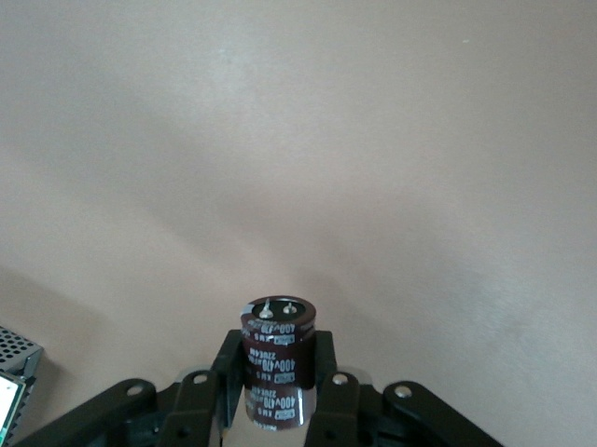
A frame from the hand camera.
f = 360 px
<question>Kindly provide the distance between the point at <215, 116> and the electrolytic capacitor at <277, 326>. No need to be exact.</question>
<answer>approx. 6 inches</answer>
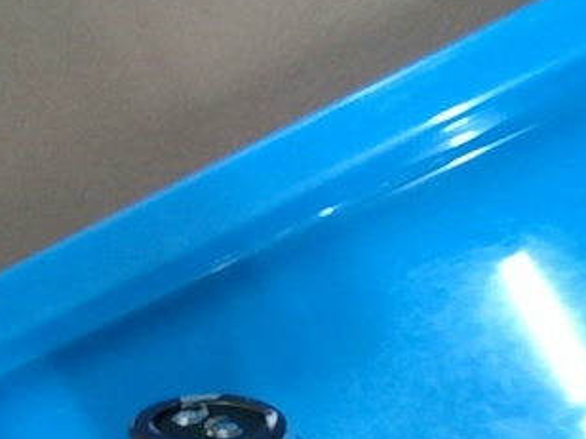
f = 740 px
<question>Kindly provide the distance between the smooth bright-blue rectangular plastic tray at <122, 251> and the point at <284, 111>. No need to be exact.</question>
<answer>approx. 2 inches</answer>
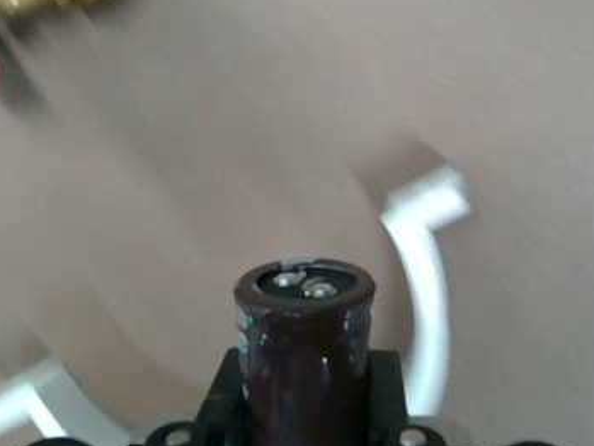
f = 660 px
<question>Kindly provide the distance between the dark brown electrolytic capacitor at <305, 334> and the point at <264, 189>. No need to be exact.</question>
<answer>approx. 4 inches</answer>
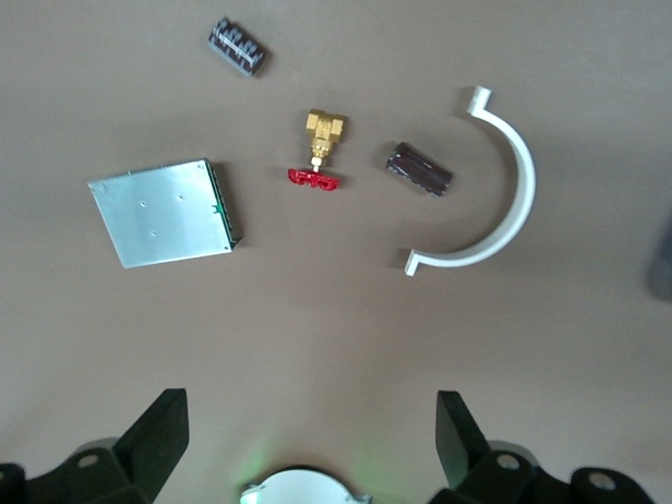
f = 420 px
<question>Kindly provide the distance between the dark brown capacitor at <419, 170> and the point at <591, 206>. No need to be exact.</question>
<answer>approx. 7 inches</answer>
